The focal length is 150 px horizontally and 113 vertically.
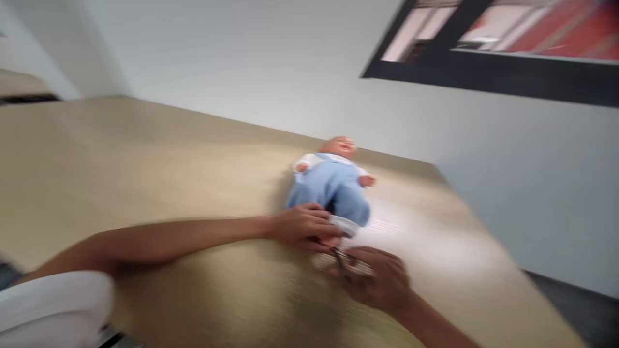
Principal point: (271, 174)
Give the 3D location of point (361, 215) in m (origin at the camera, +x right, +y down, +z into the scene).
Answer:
(0.169, 0.103, 0.281)

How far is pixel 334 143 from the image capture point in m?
0.475

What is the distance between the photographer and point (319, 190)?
0.311m

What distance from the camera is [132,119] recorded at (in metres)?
0.638

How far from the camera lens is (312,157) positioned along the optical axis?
0.448m

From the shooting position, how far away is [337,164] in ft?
1.274

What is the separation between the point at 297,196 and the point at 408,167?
58.3 centimetres

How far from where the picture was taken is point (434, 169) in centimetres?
61.1

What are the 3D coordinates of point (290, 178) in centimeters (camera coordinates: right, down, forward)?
(5.6, 2.0, 42.1)

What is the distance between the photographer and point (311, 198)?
0.304 m

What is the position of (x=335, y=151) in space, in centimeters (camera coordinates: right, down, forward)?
(20.1, -9.1, 46.6)

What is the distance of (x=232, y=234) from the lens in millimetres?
246

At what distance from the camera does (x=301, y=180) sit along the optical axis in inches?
13.13

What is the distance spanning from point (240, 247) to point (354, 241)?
597 mm
